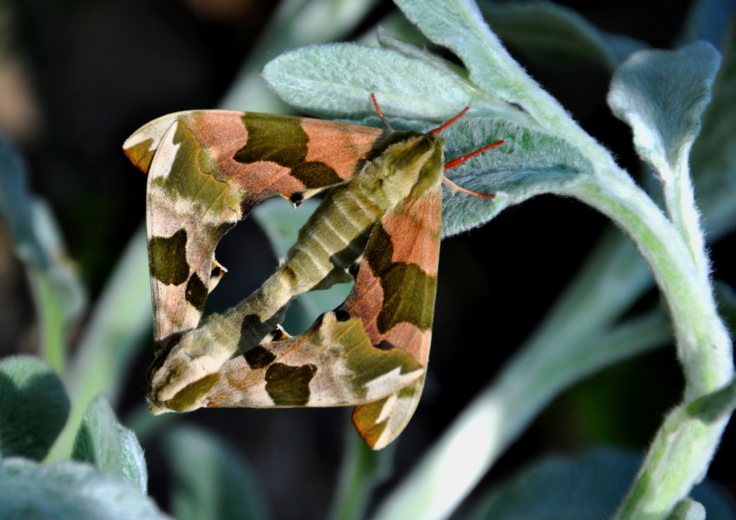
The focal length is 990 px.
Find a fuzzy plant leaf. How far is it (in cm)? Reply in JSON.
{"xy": [377, 77], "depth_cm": 11.6}
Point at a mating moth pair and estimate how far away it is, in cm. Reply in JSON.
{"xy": [323, 256], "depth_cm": 12.4}
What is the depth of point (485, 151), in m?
0.118
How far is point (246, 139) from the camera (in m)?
0.127
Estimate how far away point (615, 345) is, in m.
0.158
